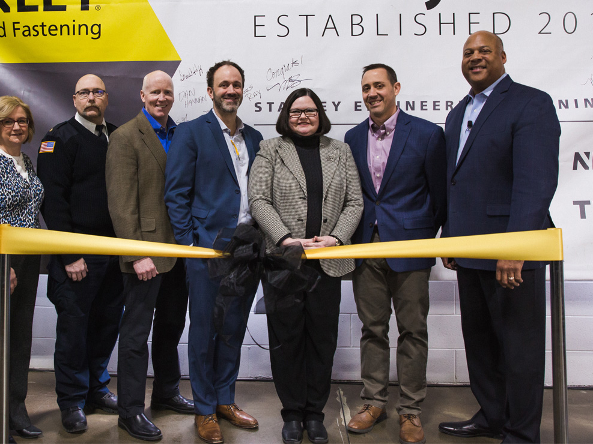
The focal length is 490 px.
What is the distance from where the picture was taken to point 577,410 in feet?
9.27

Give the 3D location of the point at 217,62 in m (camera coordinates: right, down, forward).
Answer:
(-0.48, -0.96, 2.95)

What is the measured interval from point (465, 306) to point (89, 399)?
79.3 inches

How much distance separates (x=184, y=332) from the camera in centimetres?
327

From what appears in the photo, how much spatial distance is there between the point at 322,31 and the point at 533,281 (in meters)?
1.78

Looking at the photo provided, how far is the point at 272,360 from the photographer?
2.26 meters

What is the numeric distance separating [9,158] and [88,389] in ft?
4.15

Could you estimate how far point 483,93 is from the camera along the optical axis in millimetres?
2365

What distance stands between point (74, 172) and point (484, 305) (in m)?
2.11

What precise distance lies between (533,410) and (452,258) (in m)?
0.76

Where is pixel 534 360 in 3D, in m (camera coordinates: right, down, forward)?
(1.03, 0.61, 2.22)

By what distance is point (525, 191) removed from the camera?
2.12 metres

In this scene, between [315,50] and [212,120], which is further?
[315,50]

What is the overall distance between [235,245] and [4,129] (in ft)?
4.18

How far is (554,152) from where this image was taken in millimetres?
2164

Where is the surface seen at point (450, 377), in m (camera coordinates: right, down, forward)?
(0.98, 0.99, 3.20)

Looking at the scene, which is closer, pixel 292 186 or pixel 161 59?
pixel 292 186

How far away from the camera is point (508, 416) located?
241 centimetres

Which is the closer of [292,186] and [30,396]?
[292,186]

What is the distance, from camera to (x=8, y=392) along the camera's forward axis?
192cm

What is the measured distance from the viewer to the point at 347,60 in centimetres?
292
